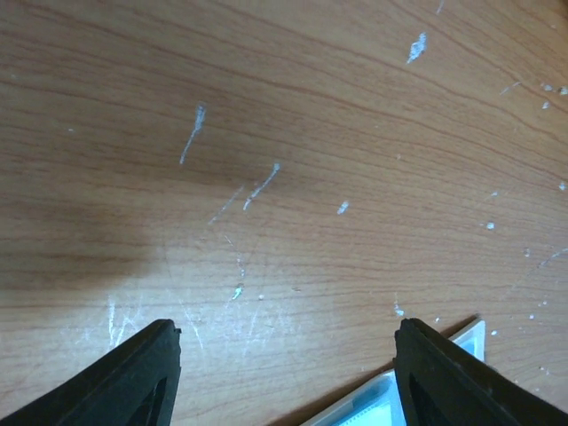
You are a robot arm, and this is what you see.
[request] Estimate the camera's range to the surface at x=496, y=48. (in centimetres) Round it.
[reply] 16
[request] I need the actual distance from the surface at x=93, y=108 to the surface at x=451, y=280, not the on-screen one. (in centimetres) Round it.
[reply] 18
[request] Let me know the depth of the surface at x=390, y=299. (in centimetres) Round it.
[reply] 17
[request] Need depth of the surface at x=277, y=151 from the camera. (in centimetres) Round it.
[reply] 12
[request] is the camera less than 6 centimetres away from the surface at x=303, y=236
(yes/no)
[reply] no
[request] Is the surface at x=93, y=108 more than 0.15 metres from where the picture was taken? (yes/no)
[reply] no
